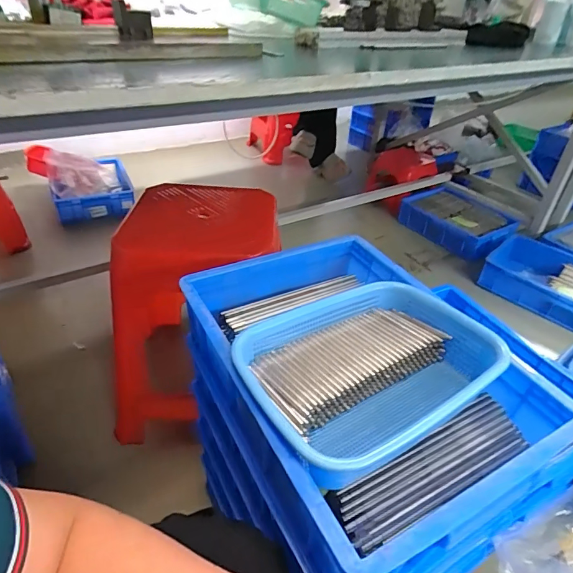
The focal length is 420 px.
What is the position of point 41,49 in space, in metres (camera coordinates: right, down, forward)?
(-0.311, -0.301, 0.528)

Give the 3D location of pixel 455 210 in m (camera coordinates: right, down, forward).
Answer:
(0.754, -0.340, 1.858)

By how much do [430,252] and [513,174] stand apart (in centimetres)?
89.3

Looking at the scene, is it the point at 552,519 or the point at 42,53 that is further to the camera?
the point at 552,519

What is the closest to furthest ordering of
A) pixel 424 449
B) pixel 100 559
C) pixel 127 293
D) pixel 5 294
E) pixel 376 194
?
pixel 100 559, pixel 424 449, pixel 127 293, pixel 5 294, pixel 376 194

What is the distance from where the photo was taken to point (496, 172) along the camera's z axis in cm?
218.5

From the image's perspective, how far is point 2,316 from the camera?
108.2cm

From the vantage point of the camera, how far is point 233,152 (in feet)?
6.86

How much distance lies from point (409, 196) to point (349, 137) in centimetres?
96.6

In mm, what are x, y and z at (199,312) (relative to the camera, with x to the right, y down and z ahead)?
(-106, 32, 510)

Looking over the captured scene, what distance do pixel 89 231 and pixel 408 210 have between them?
1377 millimetres

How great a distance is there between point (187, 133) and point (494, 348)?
74.60 inches

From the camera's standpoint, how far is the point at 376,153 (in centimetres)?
205.1

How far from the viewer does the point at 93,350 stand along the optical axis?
3.588ft

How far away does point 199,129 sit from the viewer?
206.7 cm

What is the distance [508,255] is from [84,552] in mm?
1620

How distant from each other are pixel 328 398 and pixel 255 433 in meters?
0.10

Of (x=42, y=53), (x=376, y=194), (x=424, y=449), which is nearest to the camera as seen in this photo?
(x=424, y=449)

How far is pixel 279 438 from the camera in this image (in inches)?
14.88

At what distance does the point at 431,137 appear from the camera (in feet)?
6.88

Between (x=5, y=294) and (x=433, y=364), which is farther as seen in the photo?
(x=5, y=294)

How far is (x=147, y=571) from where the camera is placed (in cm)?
26.8

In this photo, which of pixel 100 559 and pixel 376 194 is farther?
pixel 376 194
